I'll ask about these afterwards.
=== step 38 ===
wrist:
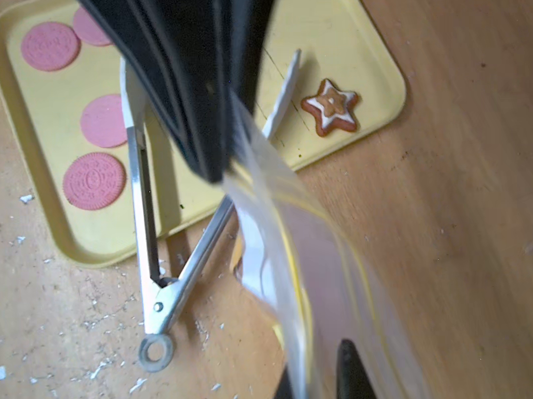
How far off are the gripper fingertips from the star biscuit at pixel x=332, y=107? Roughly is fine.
22 centimetres
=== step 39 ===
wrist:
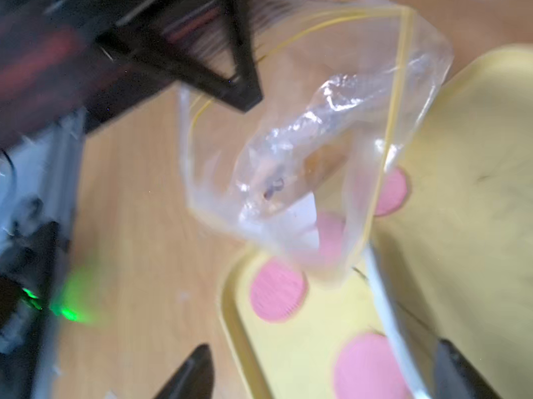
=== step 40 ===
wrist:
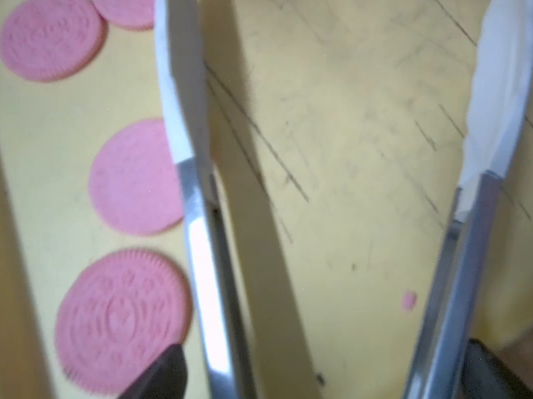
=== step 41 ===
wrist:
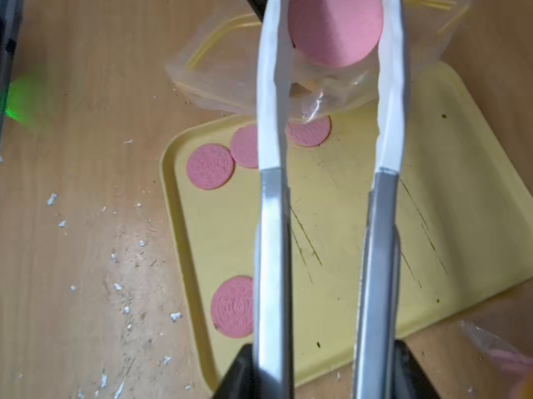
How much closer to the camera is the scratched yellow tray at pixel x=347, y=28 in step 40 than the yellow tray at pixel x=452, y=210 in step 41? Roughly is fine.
16 centimetres
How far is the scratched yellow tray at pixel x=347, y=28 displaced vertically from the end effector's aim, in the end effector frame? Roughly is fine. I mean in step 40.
up: 7 centimetres
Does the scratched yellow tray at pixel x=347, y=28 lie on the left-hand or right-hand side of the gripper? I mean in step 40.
right
